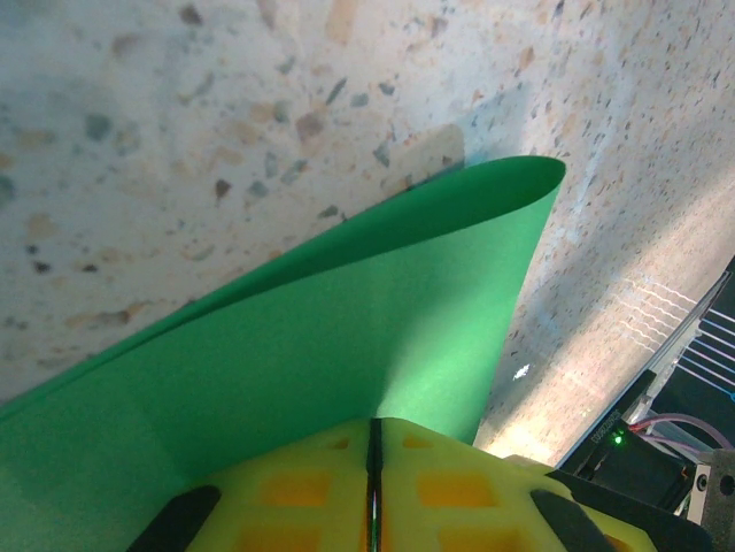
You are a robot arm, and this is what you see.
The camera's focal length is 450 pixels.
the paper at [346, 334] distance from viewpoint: 7 centimeters
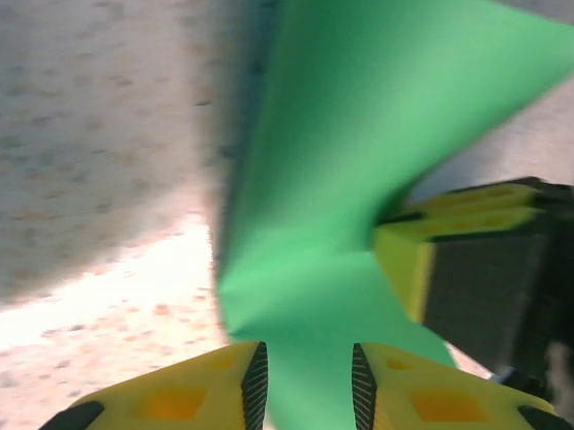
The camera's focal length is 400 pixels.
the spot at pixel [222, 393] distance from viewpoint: 7 centimeters
